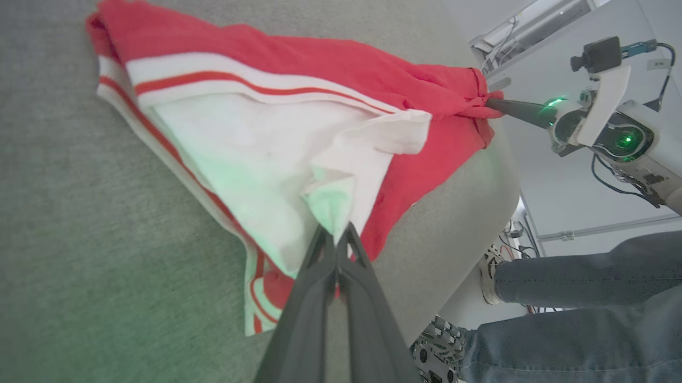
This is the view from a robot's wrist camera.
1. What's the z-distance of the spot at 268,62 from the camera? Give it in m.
0.155 meters
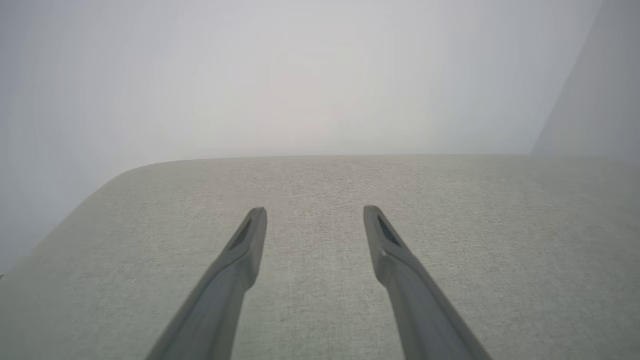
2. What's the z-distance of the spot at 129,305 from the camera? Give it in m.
0.197 meters
